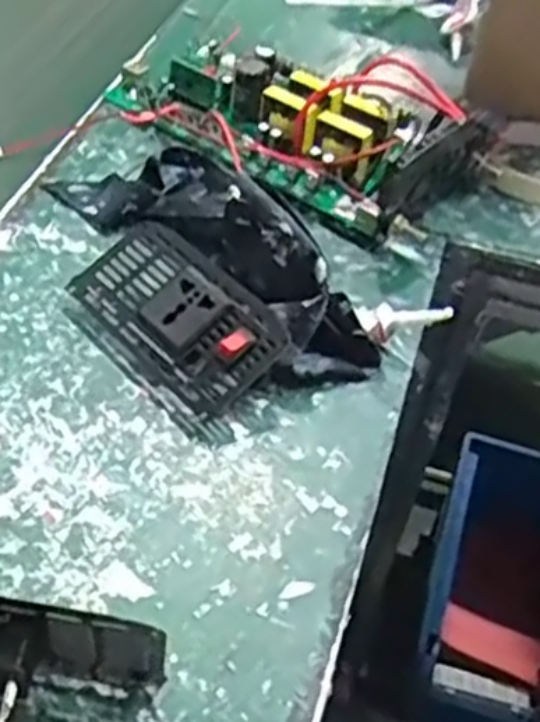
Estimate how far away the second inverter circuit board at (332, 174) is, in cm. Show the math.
Endpoints: (108, 99), (490, 131)
Real size ≈ 28.6 cm
Size in the image = √((490 - 108)² + (131 - 99)²) = 383 px
Focal length ≈ 920 px
Depth = focal length · real size / size in the image = 920 · 28.6 / 383 = 68.7 cm
